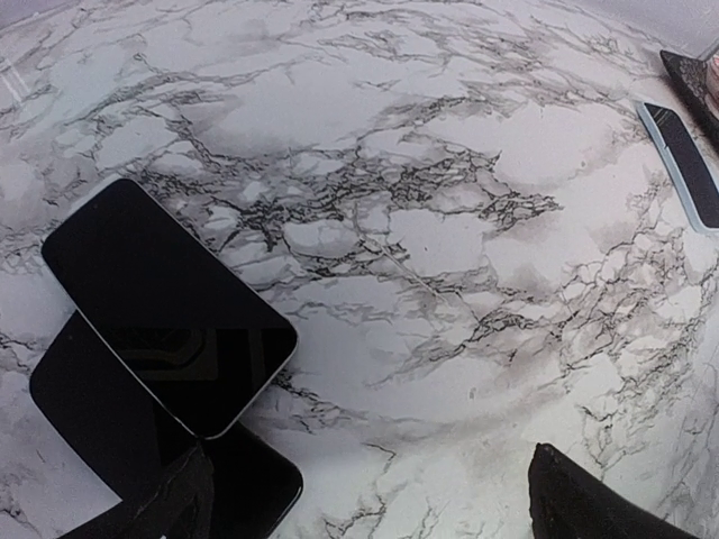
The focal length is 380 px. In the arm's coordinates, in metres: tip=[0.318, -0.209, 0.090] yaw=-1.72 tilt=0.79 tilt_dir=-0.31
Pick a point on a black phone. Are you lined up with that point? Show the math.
Black phone: pixel (118, 429)
Going straight down, the gripper lands at: (343, 445)
Gap right in the picture ≈ -0.110 m
Gap up in the picture ≈ 0.001 m
Picture right, in the arm's axes = (cos(yaw), sin(yaw)) = (cos(-1.72), sin(-1.72)) = (-0.149, -0.989)
Picture up, in the arm's axes = (-sin(yaw), cos(yaw)) = (0.989, -0.149)
Move = gap right · picture right + gap up · picture up = -0.110 · (-0.149, -0.989) + 0.001 · (0.989, -0.149) = (0.017, 0.109) m
New position = tip + move = (0.318, -0.209) + (0.017, 0.109) = (0.335, -0.100) m
Distance to move = √(0.017² + 0.109²) = 0.110 m
Lined up (within 0.02 m)? 0.110 ≥ 0.02, so no
